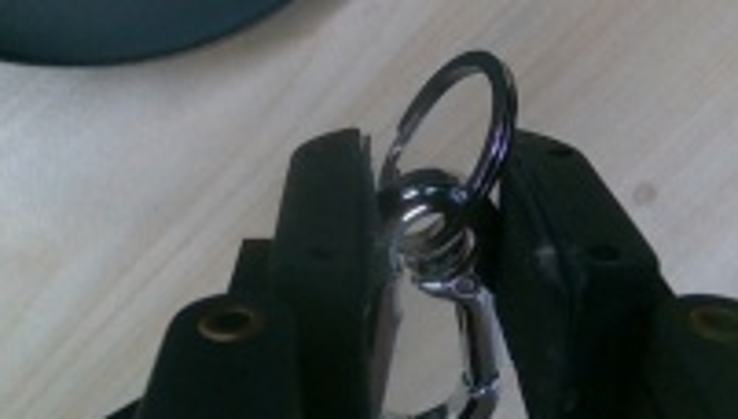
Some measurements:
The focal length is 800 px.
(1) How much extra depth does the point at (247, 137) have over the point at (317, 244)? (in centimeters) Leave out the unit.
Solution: 10.6
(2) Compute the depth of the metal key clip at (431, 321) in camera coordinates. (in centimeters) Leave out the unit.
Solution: 20.2
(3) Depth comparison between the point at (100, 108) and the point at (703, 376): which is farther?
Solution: point at (100, 108)
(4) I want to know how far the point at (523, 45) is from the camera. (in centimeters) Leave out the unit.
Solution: 19.6
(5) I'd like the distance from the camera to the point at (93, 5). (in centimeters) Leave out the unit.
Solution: 17.8
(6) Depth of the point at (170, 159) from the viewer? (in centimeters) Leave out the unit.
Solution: 18.6
